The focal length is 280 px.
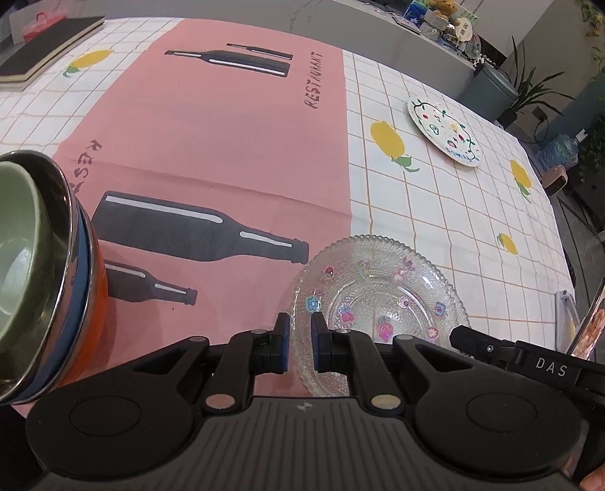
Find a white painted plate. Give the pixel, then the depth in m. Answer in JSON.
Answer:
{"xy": [446, 132], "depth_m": 0.364}

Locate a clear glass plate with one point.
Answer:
[378,302]

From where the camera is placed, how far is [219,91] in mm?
266

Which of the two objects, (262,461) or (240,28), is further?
(240,28)

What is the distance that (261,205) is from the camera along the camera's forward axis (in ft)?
0.73

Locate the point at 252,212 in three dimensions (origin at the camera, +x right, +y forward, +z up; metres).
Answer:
(-0.040, 0.216, 0.031)

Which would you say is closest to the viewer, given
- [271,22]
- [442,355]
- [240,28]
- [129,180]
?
[442,355]

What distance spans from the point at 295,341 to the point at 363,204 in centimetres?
14.8

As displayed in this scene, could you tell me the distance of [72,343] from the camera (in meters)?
0.09

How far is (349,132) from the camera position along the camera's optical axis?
0.29 metres

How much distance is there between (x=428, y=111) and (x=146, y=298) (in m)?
0.45

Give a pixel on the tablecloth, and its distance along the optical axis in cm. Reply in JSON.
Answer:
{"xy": [227, 144], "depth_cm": 23.7}

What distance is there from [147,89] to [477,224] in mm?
422

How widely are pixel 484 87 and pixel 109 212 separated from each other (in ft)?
5.26

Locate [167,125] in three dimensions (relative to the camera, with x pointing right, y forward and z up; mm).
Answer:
(-130, 228, 121)

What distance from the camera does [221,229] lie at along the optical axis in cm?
20.3

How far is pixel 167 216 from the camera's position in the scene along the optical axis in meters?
0.19

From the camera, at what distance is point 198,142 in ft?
0.75

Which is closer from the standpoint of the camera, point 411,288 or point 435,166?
point 411,288

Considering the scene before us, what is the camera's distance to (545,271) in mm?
327
